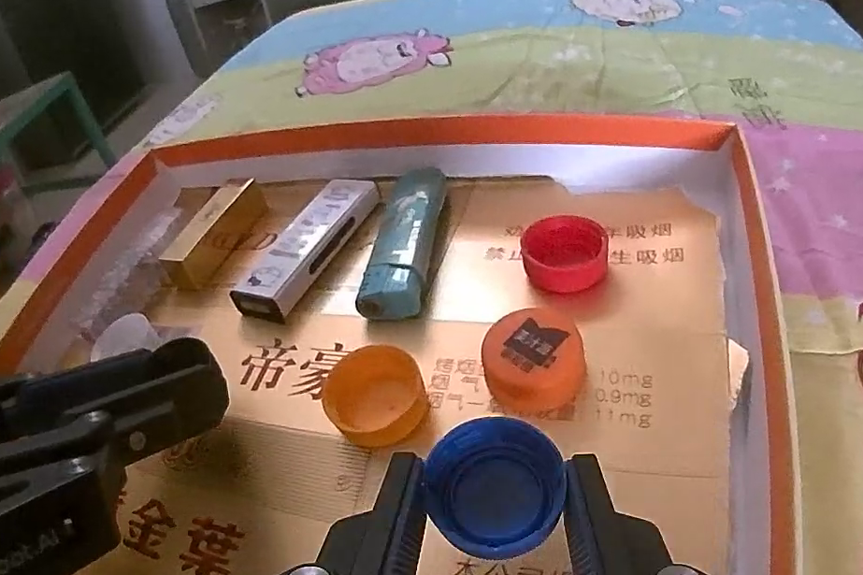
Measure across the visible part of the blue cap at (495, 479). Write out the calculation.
True size ≈ 3.1 cm
Opposite edges: (492, 417), (499, 560)
Size in pixels = √((499 - 492)² + (560 - 417)²) = 143 px
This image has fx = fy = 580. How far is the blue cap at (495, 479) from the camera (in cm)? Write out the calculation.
Depth = focal length · true size / size in pixels = 580 · 3.1 / 143 = 12.6 cm
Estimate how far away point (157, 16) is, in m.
2.104
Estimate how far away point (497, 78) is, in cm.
32.7
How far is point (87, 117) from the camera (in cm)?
123.3
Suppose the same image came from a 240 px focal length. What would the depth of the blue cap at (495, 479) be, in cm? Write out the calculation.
Depth = focal length · true size / size in pixels = 240 · 3.1 / 143 = 5.2 cm
